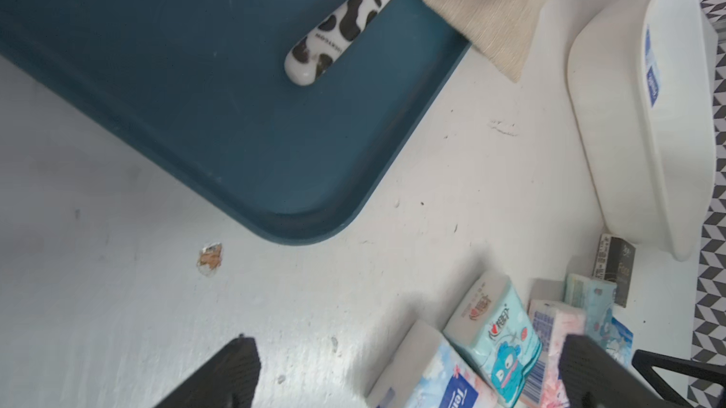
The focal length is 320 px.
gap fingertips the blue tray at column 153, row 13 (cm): 13.8
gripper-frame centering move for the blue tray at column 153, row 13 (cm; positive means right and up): -8.9, 7.9
